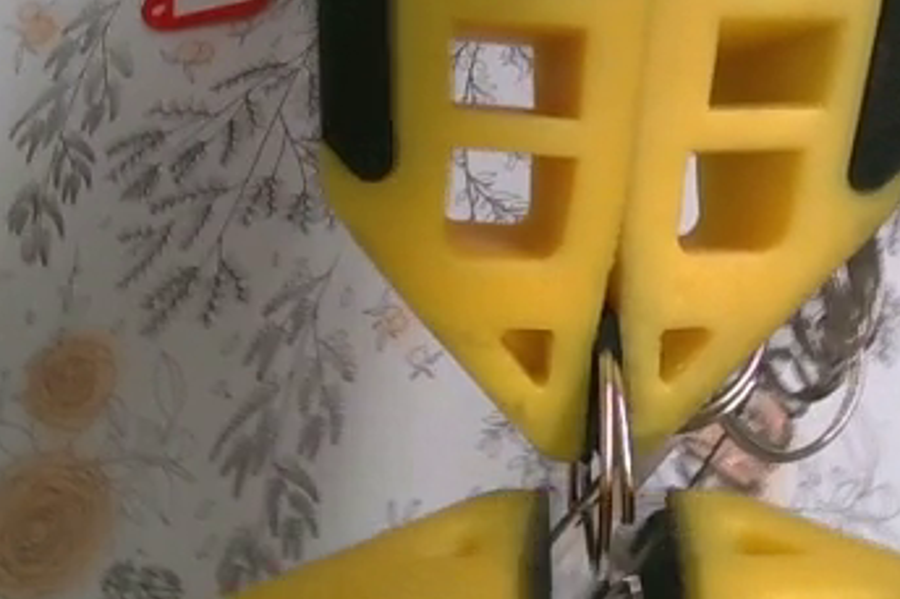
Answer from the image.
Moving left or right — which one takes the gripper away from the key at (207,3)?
Right.
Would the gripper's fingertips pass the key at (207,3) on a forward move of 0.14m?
Nope.
